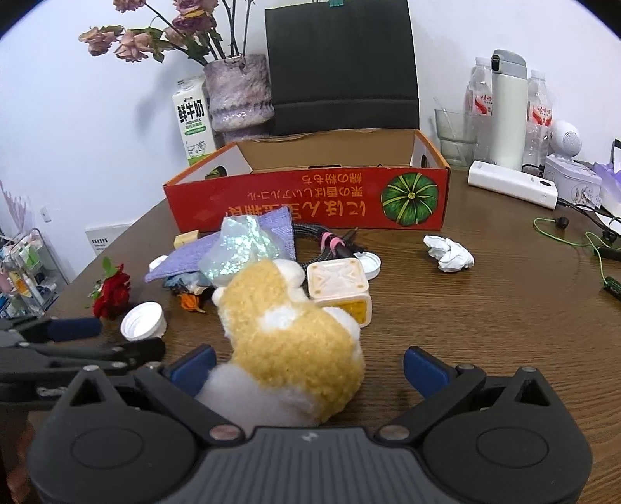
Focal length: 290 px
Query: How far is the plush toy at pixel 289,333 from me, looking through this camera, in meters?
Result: Depth: 0.127 meters.
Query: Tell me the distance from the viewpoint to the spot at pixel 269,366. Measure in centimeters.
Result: It's about 12.0 centimeters away.
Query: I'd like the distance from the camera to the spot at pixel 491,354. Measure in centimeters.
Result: Its depth is about 16.4 centimeters.
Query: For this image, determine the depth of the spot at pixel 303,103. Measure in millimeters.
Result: I'd estimate 442 millimeters.
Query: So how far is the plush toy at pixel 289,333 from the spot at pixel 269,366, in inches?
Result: 0.7 inches
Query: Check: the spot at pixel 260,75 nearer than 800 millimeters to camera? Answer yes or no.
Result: Yes.
